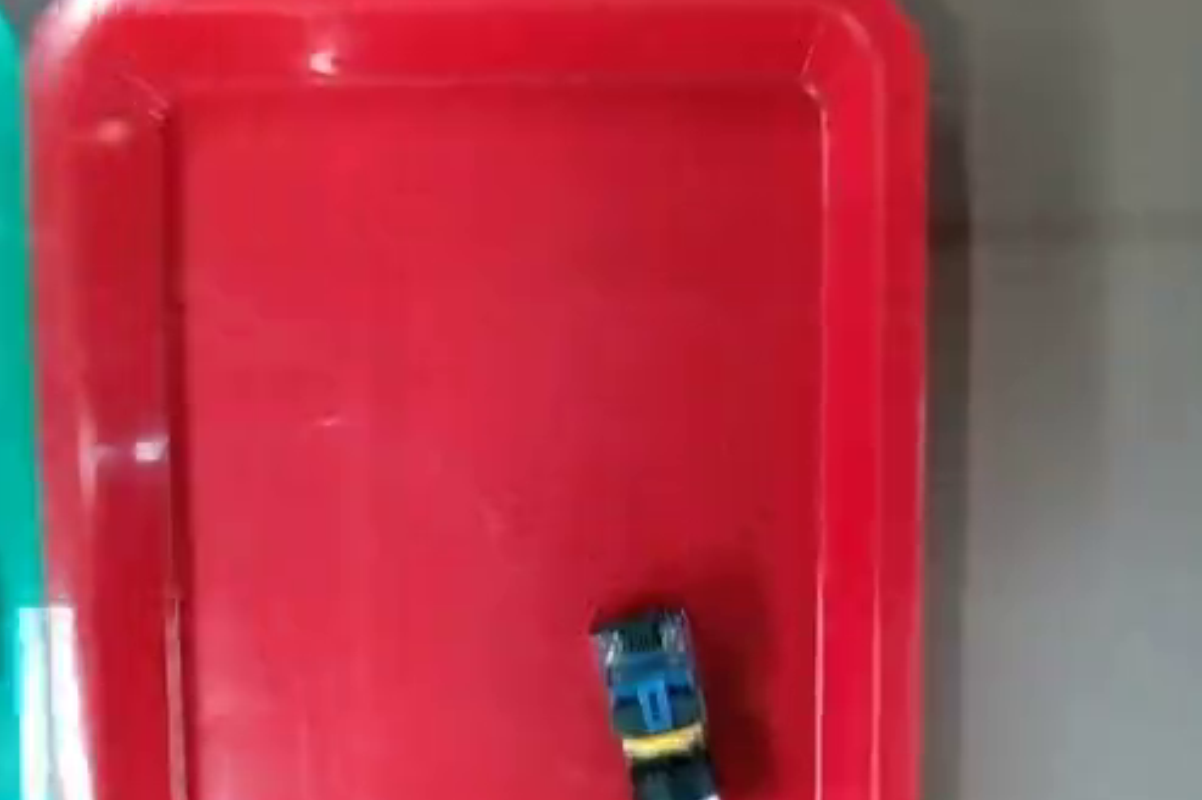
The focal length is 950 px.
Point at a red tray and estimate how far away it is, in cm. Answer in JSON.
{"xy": [509, 497], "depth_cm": 30.8}
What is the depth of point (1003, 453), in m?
0.310
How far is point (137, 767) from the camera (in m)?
0.299
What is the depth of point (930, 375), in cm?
30.9
